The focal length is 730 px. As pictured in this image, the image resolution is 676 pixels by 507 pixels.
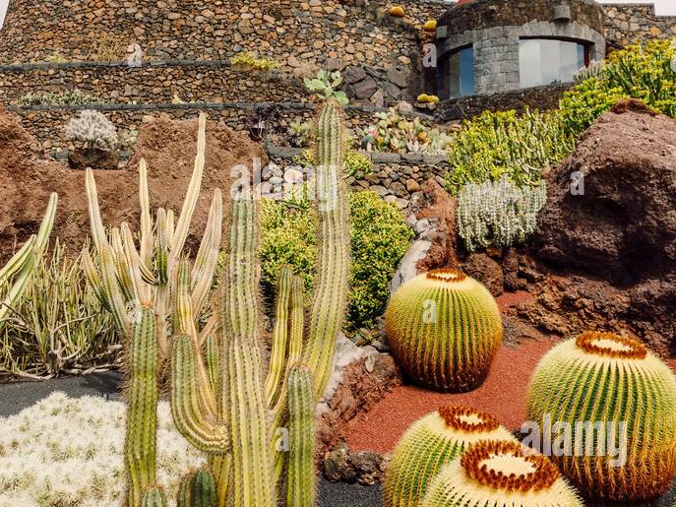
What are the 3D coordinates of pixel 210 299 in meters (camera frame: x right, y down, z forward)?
(-1.05, 0.37, 5.93)

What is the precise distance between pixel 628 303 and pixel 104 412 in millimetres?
4498

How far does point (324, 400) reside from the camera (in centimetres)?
486

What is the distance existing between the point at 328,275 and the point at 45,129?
15531 millimetres

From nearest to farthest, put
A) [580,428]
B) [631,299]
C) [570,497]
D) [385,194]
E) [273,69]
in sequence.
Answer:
[570,497] < [580,428] < [631,299] < [385,194] < [273,69]

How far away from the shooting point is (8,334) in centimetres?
613

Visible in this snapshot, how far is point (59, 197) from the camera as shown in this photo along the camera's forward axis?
25.4 feet

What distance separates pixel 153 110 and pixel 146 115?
22 centimetres

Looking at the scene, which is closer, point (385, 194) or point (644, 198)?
point (644, 198)

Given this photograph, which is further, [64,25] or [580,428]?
[64,25]

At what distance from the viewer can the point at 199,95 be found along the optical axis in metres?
18.0

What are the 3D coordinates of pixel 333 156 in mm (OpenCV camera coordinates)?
(-22, -379, 2838)

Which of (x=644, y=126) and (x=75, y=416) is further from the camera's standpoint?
(x=644, y=126)

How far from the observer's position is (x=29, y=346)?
6.21 m

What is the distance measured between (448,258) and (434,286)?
166 centimetres

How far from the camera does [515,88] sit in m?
19.7

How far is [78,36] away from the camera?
22062 mm

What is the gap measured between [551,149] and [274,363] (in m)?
6.57

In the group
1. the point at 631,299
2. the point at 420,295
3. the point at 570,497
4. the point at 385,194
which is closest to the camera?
the point at 570,497

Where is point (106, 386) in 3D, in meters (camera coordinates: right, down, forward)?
(-1.83, 1.05, 5.72)

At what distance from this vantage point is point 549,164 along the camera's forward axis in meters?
7.89

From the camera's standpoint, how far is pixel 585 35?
2010cm

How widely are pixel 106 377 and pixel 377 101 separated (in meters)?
14.0
